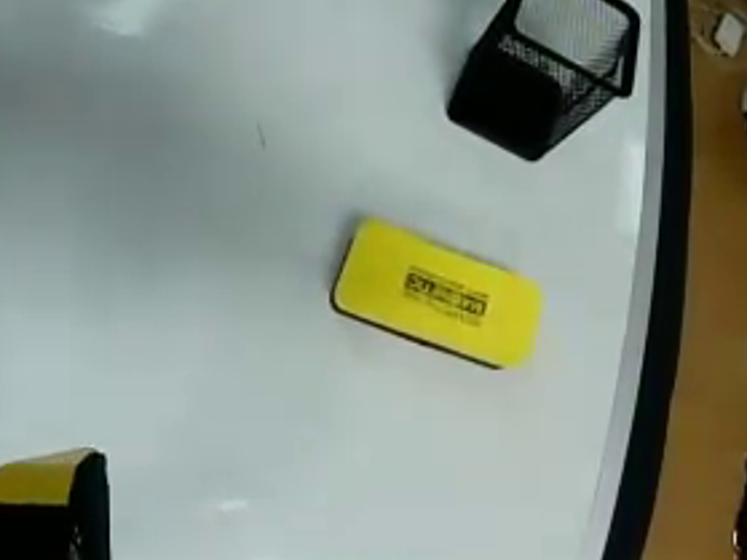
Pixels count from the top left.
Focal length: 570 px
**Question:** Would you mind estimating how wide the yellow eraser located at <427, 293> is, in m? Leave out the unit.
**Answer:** 0.052

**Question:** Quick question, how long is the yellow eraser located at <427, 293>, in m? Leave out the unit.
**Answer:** 0.109

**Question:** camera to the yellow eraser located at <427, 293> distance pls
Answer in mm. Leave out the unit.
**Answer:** 294

